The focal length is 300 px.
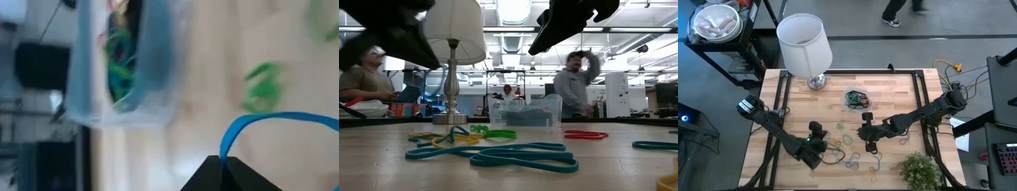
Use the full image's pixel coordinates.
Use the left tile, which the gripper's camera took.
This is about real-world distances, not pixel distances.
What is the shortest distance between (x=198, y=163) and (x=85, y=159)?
0.978 feet

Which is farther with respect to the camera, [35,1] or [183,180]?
[35,1]

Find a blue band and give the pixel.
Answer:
(331, 148)

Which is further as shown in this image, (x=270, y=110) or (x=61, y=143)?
(x=61, y=143)

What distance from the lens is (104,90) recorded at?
50.8 cm

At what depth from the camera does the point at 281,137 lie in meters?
0.214

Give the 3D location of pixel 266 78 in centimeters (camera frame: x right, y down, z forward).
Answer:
(7.8, -1.3, 23.2)

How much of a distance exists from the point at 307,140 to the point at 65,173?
2.826m

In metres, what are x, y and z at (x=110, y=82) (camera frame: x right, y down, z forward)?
(-0.076, -0.017, 0.400)

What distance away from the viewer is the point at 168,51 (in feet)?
1.095

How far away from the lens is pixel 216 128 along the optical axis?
273mm

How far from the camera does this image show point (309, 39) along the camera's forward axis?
0.676 feet

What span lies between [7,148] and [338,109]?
3557 mm

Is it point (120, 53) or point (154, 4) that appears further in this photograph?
point (120, 53)

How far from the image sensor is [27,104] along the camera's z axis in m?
3.964

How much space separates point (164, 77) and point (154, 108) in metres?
0.050

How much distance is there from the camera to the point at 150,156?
1.196 ft

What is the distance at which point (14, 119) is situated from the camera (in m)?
3.895
